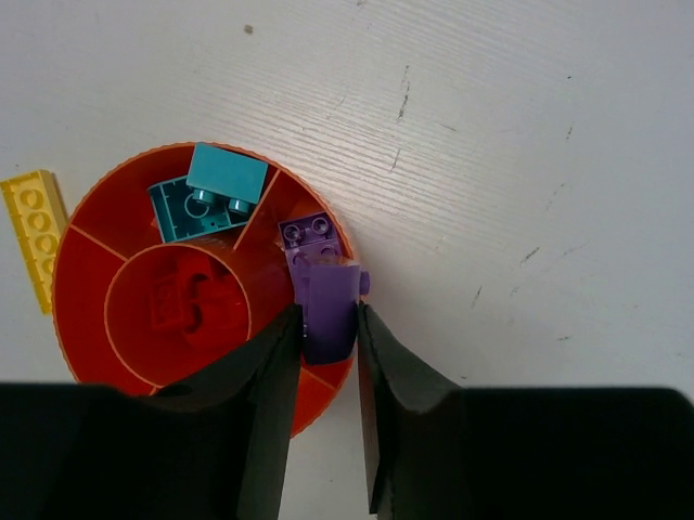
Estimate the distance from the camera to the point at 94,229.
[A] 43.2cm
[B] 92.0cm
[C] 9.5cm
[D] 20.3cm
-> D
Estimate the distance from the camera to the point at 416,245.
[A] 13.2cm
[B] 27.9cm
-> B
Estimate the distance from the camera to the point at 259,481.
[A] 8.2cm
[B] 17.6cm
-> A
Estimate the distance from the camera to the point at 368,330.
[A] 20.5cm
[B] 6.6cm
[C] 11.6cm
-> C
